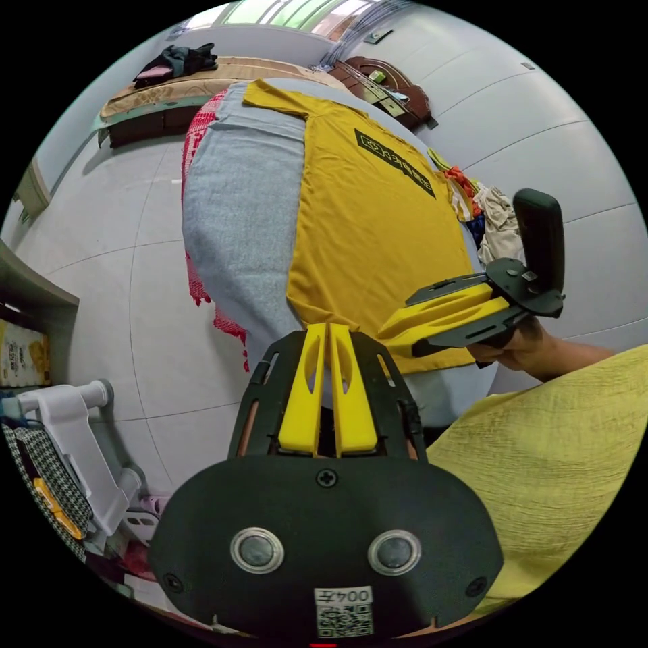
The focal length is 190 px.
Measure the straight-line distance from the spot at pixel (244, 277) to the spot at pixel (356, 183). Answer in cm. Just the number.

25.7

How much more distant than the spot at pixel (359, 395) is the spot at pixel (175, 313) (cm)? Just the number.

66.3

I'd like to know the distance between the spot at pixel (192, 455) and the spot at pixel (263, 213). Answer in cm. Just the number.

107.5

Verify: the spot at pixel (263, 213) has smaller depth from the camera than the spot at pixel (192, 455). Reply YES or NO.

YES

